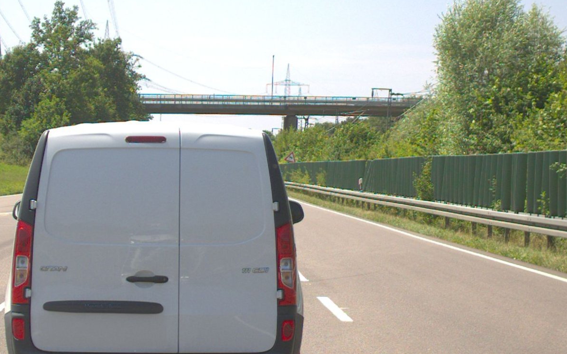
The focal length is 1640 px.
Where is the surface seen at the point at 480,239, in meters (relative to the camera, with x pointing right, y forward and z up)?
(4.11, 34.30, -1.31)

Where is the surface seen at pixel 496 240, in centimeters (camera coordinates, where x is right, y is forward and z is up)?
(435, 3363, -128)

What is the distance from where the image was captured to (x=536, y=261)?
2793 centimetres

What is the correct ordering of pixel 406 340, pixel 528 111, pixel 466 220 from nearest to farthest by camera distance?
pixel 406 340 → pixel 466 220 → pixel 528 111

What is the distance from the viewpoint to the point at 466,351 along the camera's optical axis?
1378 centimetres

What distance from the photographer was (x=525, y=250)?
29.6 m

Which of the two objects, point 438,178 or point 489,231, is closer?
point 489,231

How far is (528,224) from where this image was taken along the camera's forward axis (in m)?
32.2

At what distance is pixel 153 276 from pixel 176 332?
1.11ft

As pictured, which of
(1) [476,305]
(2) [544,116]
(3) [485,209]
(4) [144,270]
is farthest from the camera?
(2) [544,116]

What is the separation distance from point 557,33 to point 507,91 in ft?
12.4

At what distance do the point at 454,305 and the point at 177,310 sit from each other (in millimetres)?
9764

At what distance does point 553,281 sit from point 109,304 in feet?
48.1

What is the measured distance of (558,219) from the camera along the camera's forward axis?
29.1m

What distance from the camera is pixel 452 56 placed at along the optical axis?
54.0 m

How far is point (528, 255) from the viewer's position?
28.9 meters

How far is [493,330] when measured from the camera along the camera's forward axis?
51.1 feet

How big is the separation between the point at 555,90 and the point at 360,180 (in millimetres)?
18849

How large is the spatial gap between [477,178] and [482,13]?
13762 millimetres

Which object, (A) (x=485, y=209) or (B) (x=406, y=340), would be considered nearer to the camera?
(B) (x=406, y=340)

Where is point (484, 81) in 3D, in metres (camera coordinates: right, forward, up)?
(6.26, 51.25, 2.96)

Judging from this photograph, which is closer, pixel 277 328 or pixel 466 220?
pixel 277 328

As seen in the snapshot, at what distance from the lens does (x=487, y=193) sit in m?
38.7
